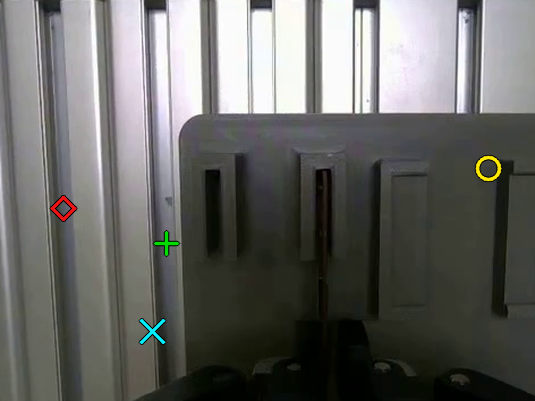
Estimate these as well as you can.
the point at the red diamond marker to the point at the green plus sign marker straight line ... 44 mm
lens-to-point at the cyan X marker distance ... 183 mm
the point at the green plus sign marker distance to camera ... 180 mm
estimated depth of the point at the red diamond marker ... 181 mm
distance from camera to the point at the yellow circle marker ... 161 mm
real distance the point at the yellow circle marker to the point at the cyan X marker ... 145 mm
